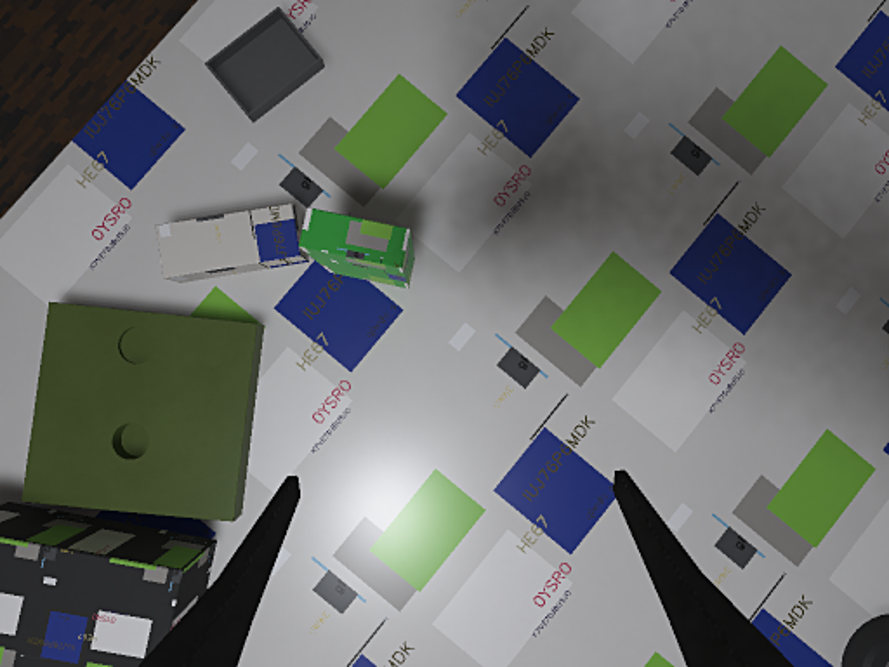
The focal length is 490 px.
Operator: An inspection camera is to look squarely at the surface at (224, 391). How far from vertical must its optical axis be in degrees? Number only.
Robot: 0
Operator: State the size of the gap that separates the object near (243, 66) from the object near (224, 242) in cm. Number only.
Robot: 7.8
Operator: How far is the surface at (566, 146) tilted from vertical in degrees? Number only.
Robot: 90
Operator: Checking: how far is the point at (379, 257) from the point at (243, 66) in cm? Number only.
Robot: 22.9
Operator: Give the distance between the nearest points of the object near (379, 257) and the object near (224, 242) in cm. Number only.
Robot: 1.8
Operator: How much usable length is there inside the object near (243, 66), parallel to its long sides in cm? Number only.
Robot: 7.0
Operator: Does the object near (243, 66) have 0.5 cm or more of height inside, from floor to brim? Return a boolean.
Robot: True
